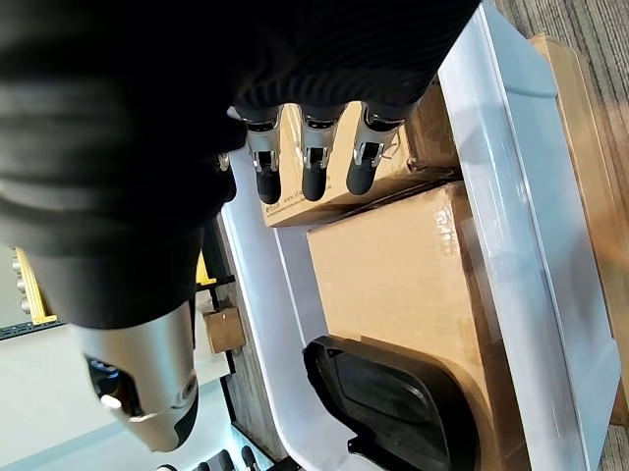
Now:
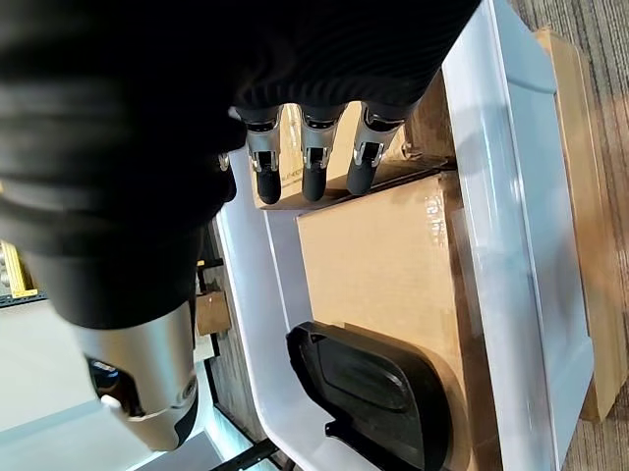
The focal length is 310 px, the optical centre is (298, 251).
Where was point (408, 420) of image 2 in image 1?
[432, 433]
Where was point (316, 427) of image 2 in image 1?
[339, 443]
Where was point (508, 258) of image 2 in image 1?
[521, 266]
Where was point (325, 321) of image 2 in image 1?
[341, 335]
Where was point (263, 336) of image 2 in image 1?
[280, 352]
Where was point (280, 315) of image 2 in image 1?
[295, 330]
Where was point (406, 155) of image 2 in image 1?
[411, 169]
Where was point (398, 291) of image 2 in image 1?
[413, 302]
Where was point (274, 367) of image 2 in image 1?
[292, 383]
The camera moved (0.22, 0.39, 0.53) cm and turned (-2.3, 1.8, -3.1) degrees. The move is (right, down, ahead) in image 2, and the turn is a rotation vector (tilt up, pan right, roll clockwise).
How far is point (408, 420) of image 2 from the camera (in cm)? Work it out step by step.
In image 1: (432, 433)
Lens distortion: small
Corrected for the turn = (432, 433) rotated by (2.3, -1.8, 3.1) degrees = (408, 421)
Disparity in y = 421 - 420 = 1 px, too small to triangulate
Estimated depth ≈ 30.1 cm
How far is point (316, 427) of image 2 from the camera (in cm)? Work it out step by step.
In image 1: (339, 443)
Lens distortion: small
Corrected for the turn = (339, 443) rotated by (2.3, -1.8, 3.1) degrees = (318, 427)
Disparity in x = 318 - 316 = 2 px, too small to triangulate
Estimated depth ≈ 43.8 cm
